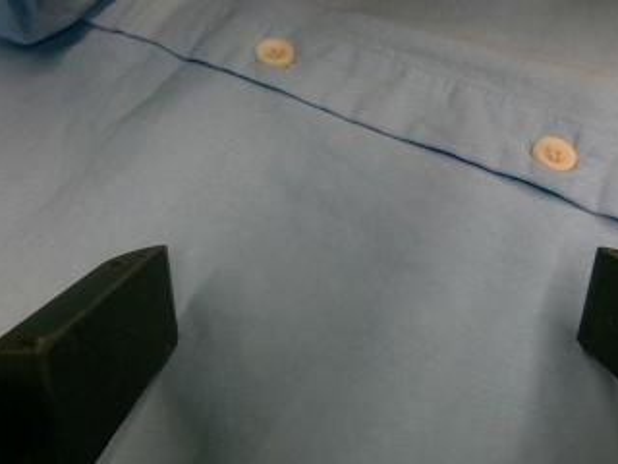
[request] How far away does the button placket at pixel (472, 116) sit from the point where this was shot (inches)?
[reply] approximately 6.1 in
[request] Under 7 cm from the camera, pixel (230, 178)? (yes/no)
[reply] no
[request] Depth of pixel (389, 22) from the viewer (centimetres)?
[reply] approximately 19.1 cm
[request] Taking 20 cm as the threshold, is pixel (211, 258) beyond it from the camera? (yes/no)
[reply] no
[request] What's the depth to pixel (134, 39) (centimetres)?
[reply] approximately 19.4 cm
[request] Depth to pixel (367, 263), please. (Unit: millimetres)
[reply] approximately 109 mm
